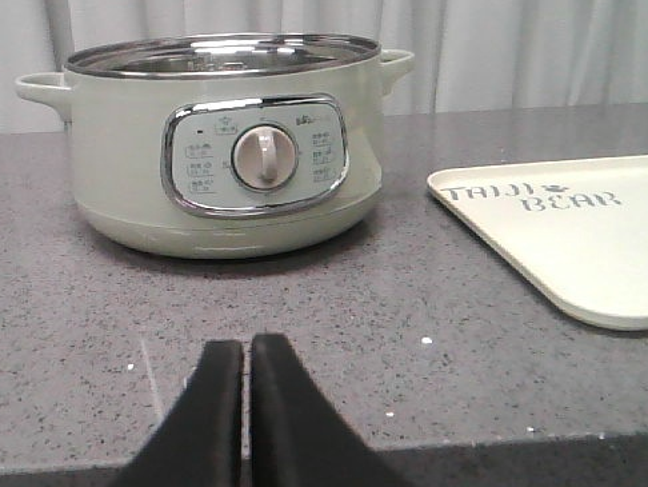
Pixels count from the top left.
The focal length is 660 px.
Q: How far are the tips of the gripper jaws from the tray? Don't use digits.
A: Forty-three centimetres.
